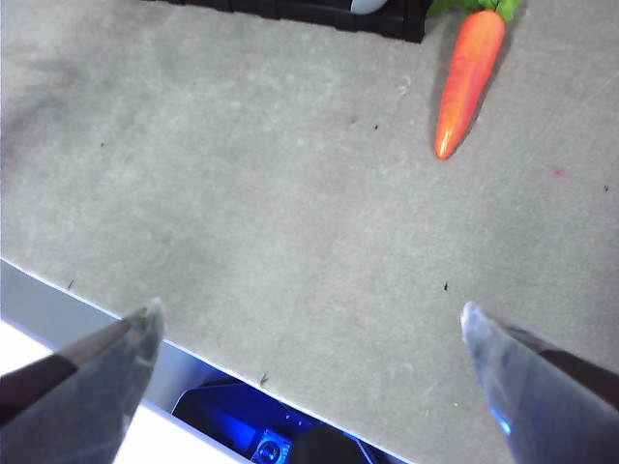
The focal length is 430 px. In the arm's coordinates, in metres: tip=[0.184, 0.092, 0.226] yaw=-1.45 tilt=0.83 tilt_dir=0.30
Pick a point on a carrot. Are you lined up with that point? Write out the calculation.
Carrot: at (482, 31)
Where the gripper would land if it went straight down: (369, 387)
Offset right in the image ≈ 0.113 m
Offset up in the image ≈ 0.286 m
Image right, in the arm's axes = (cos(yaw), sin(yaw)) = (cos(-1.45), sin(-1.45)) = (0.121, -0.993)
Image up, in the arm's axes = (-sin(yaw), cos(yaw)) = (0.993, 0.121)
Move = offset right * image right + offset up * image up = 0.113 * (0.121, -0.993) + 0.286 * (0.993, 0.121) = (0.298, -0.078) m
New position = tip + move = (0.184, 0.092) + (0.298, -0.078) = (0.482, 0.014) m
Length of the move = sqrt(0.298^2 + (-0.078)^2) = 0.308 m
Lined up (within 0.02 m)? 0.308 >= 0.02, so no
